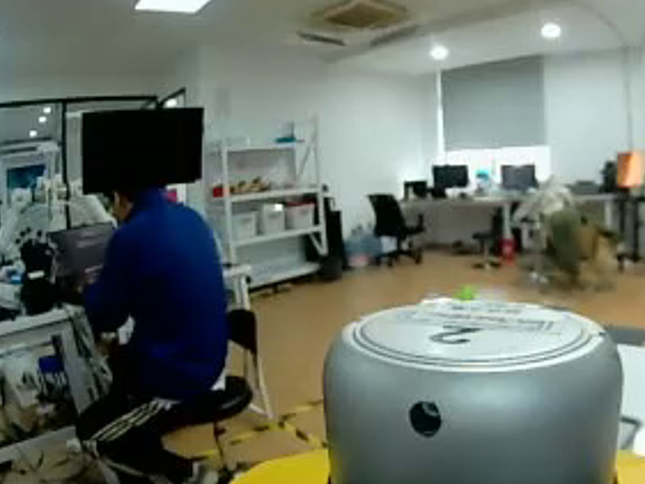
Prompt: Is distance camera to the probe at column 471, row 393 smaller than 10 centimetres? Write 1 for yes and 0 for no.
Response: 1

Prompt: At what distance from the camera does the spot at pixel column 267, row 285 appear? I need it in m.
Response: 5.10 metres

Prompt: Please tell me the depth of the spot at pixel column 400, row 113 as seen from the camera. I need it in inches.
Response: 233 inches

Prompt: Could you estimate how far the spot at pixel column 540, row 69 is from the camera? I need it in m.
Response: 4.80 metres

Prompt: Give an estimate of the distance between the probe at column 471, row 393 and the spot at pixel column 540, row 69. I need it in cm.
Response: 564 centimetres

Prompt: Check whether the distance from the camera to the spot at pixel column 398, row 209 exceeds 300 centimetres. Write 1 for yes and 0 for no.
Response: 1

